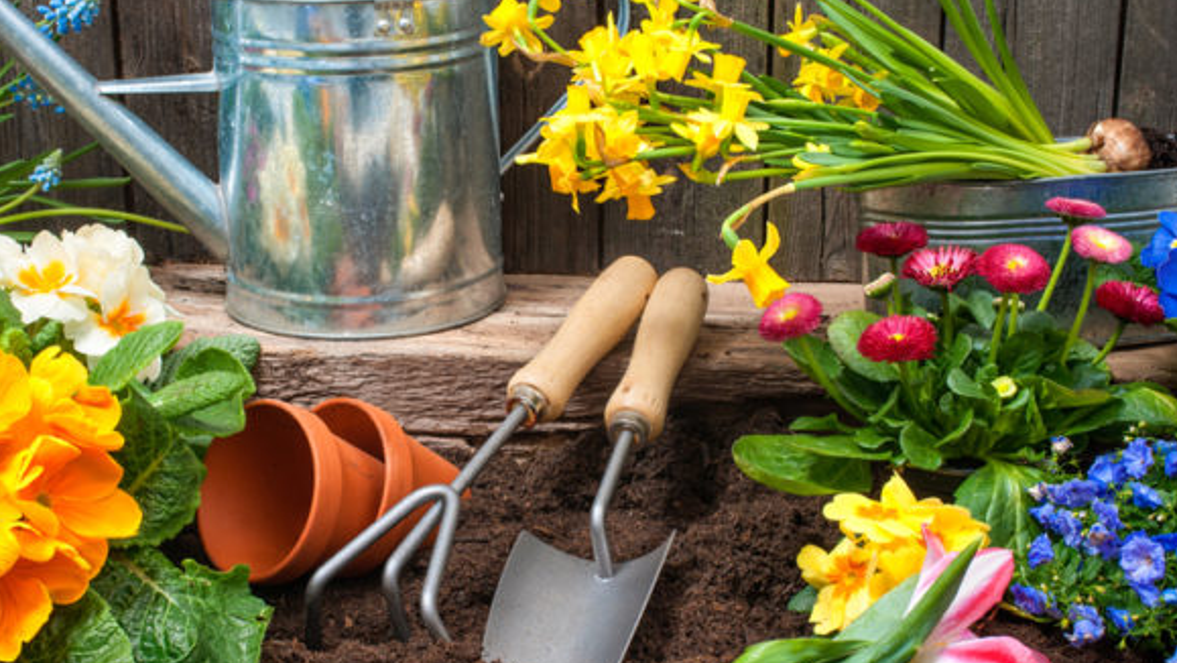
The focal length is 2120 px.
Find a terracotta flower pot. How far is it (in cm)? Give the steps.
Position in the image: (285, 493)
Opposite edges: (202, 541), (362, 450)
Size in pixels = sqrt((362 - 202)**2 + (541 - 450)**2) = 184 px
Actual size ~ 10.1 cm
Distance = focal length * actual size / size in pixels = 2120 * 10.1 / 184 = 116.4 cm
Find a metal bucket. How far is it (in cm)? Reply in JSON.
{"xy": [1047, 230], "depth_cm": 113.7}
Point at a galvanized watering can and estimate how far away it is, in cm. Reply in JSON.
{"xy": [320, 121], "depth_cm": 121.8}
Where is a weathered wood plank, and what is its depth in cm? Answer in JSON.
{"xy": [521, 330], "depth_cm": 126.9}
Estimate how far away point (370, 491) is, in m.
1.142
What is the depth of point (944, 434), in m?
1.077
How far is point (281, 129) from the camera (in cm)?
122.7
